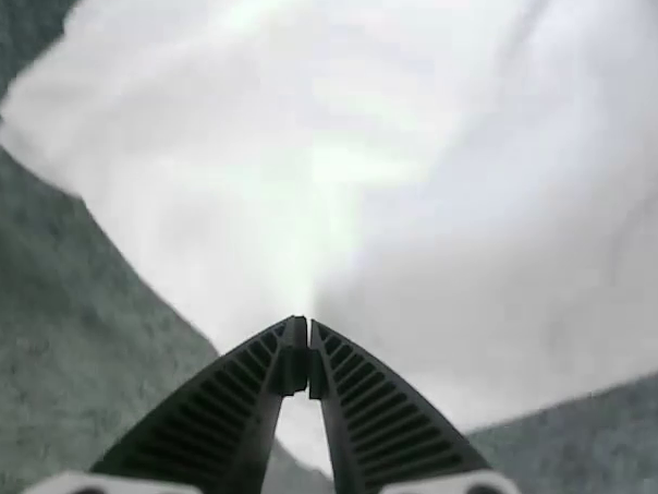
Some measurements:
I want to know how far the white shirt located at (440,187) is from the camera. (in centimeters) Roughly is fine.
I'd estimate 15 cm.
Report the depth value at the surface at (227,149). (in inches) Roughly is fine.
6 in or so.
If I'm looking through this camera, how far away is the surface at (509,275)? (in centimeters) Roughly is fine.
The depth is 16 cm.
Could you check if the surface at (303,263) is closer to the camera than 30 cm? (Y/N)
Y
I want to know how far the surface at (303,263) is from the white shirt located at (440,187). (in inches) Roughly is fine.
Roughly 2 in.
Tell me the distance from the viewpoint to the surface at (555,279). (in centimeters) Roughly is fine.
Close to 16 cm.
